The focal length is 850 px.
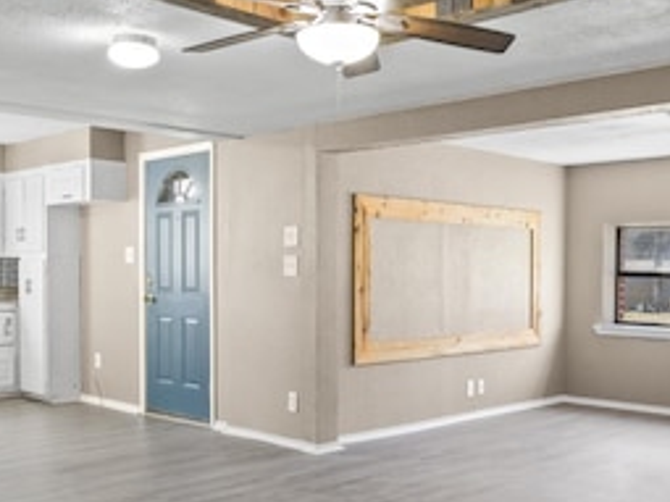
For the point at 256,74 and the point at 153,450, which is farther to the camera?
the point at 153,450

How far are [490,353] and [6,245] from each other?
496 centimetres

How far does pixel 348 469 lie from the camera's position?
214 inches

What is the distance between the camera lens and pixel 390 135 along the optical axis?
5.56 metres

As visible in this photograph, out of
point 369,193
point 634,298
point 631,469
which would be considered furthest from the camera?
point 634,298

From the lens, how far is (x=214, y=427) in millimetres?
6826

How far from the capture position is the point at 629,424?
6854 millimetres

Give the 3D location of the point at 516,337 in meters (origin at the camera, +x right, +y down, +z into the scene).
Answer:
(1.69, 0.80, 7.70)

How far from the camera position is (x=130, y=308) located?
311 inches

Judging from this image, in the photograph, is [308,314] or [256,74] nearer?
[256,74]

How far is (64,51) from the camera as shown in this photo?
13.9ft

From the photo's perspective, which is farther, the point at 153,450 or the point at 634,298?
the point at 634,298

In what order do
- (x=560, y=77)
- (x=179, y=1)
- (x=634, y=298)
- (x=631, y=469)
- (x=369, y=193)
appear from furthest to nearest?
(x=634, y=298), (x=369, y=193), (x=631, y=469), (x=560, y=77), (x=179, y=1)

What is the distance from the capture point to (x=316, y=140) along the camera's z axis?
240 inches

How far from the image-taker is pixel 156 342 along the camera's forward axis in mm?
7564

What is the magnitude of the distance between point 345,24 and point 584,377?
6.11 m

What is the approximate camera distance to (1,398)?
856cm

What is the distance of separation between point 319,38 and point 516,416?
5.21 metres

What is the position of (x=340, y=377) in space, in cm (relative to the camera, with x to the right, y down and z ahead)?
(5, 94, 628)

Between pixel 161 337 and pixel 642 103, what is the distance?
15.5ft

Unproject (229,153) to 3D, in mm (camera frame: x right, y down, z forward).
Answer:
(-806, -761, 6872)

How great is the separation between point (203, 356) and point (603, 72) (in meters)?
4.08

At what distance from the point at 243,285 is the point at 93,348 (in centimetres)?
241
